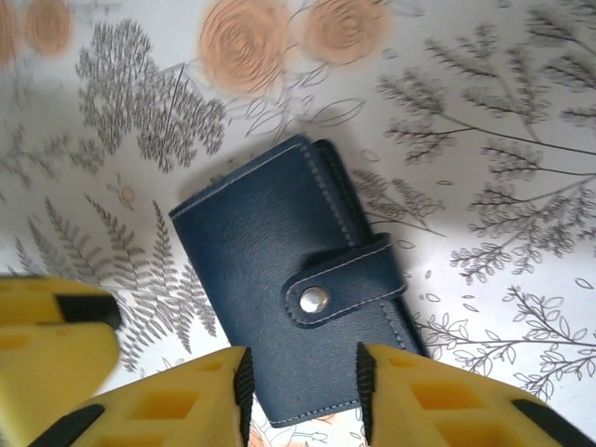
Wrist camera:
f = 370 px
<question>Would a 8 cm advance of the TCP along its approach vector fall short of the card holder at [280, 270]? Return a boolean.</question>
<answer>False</answer>
